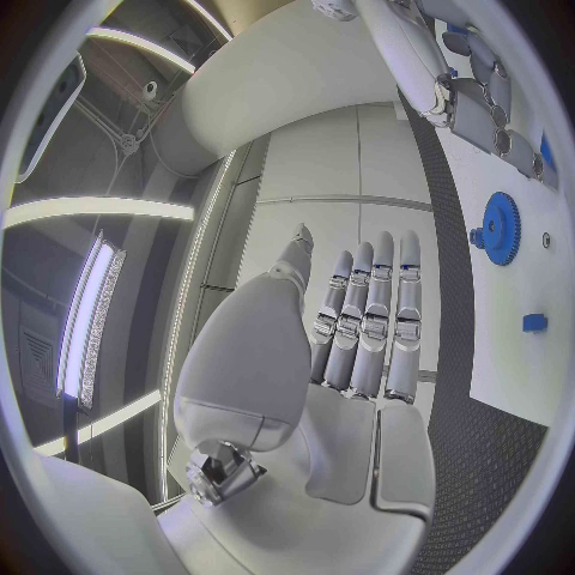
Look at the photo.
Find the depth of the surface at 225,153. Reply in plain English. Approximately 151 centimeters.
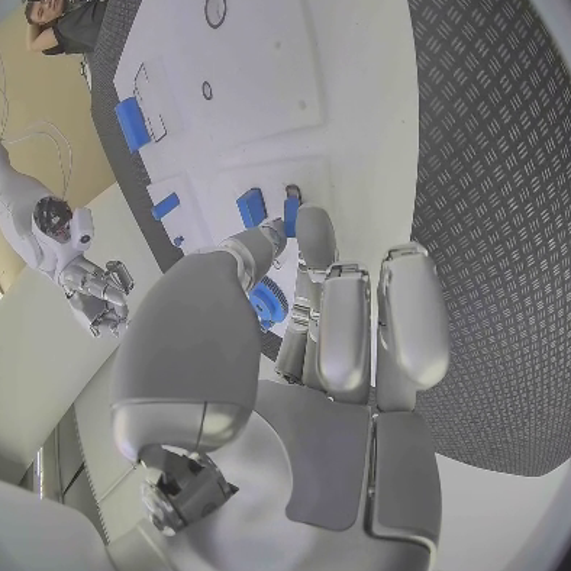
Find the depth of the surface at 206,77. Reply in plain English. Approximately 11 centimeters.
